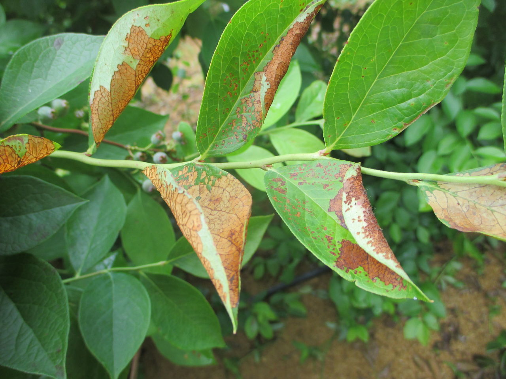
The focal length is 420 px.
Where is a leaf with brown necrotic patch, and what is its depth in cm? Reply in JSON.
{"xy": [209, 221], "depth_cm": 11.6}
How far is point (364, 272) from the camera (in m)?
0.119
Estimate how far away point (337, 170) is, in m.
0.129
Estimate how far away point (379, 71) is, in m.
0.126
